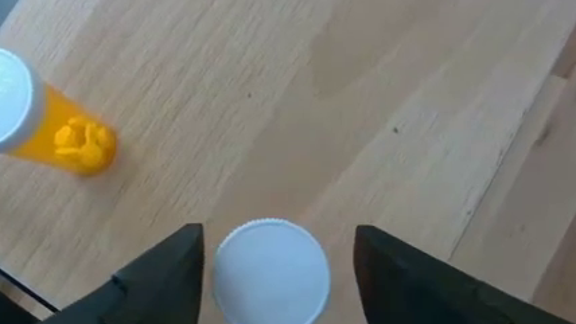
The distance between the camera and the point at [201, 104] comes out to 16 centimeters.
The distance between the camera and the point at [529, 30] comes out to 17 centimeters.
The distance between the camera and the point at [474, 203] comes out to 16 centimeters.
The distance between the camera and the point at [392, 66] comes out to 17 centimeters.
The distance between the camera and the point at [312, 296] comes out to 9 centimeters.
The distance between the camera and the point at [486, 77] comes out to 17 centimeters.
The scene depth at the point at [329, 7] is 17 centimeters.
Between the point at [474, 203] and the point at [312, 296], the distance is 9 centimeters.
